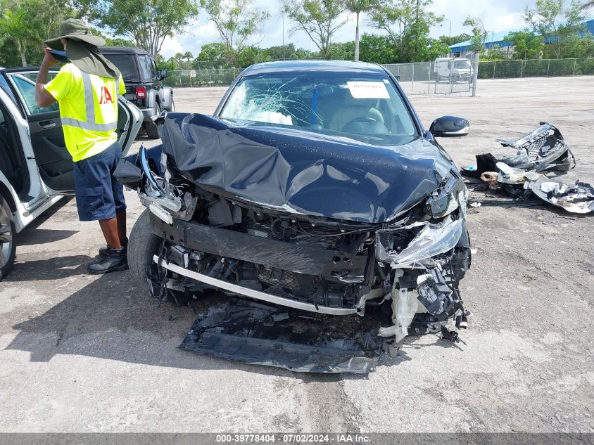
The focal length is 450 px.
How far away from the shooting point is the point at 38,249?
15.0 ft

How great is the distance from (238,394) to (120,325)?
3.84 ft

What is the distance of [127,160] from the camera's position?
299cm

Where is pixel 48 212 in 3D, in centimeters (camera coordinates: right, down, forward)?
(-315, -13, 574)

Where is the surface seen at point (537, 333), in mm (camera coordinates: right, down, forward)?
(1608, 744, 3038)

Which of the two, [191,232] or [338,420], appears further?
[191,232]

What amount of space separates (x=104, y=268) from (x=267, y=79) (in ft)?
7.31

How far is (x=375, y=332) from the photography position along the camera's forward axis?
2770 millimetres

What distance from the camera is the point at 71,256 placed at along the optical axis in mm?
4381

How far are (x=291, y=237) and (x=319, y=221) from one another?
0.83ft

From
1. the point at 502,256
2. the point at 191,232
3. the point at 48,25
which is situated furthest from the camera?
the point at 48,25

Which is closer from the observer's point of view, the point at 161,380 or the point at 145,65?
the point at 161,380

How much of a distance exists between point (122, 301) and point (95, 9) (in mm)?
37866

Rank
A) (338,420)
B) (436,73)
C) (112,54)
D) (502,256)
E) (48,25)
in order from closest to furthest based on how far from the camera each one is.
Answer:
(338,420), (502,256), (112,54), (436,73), (48,25)

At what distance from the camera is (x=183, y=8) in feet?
116

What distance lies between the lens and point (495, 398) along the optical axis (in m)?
2.41

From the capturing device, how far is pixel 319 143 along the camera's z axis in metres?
2.62

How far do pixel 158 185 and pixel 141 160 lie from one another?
27cm

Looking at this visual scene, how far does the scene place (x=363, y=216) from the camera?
235 centimetres

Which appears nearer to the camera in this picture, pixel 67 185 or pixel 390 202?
pixel 390 202

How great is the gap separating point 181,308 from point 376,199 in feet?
5.85

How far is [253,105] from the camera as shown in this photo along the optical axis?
3.94 metres

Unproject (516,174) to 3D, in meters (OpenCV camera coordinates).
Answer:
(2.93, -0.64, 6.06)
